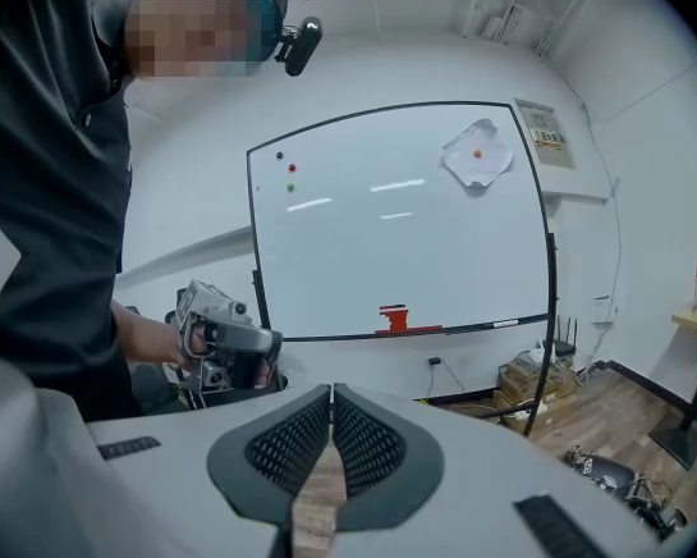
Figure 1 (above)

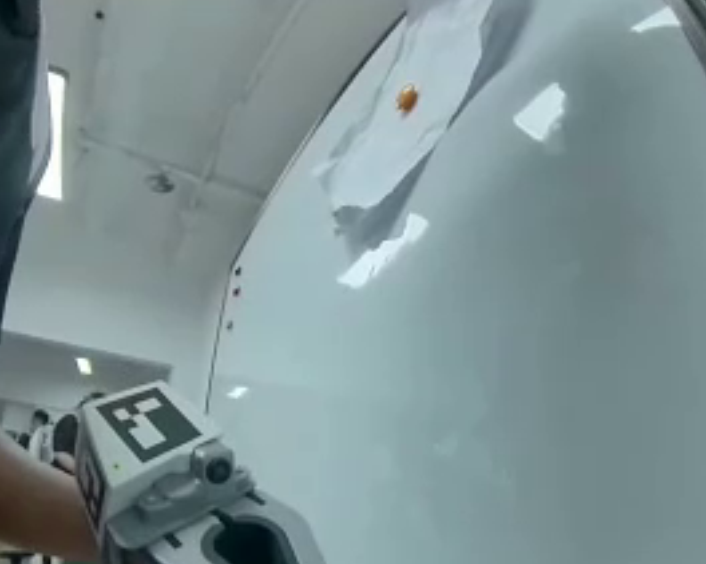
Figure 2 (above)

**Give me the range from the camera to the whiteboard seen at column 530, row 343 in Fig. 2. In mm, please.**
183 mm.

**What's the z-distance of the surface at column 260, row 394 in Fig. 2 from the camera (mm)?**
554 mm.

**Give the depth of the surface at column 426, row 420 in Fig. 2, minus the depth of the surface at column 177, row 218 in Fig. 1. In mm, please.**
-1069 mm.

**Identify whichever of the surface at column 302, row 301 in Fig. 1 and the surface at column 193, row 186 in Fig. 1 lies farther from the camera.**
The surface at column 193, row 186 in Fig. 1.

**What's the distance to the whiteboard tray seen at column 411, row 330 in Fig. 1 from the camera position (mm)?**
677 mm.

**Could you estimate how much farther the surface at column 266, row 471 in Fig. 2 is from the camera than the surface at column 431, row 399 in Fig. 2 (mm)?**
231 mm.

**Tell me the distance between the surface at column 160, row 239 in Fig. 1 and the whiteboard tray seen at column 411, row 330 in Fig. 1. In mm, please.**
2175 mm.

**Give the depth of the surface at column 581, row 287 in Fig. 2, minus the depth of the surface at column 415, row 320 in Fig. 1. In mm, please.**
-505 mm.

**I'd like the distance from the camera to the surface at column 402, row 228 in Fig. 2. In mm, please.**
332 mm.

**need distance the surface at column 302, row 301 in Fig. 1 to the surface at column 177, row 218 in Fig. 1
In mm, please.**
1550 mm.

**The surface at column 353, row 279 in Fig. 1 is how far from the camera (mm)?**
701 mm.

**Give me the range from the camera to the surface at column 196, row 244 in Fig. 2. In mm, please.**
3630 mm.

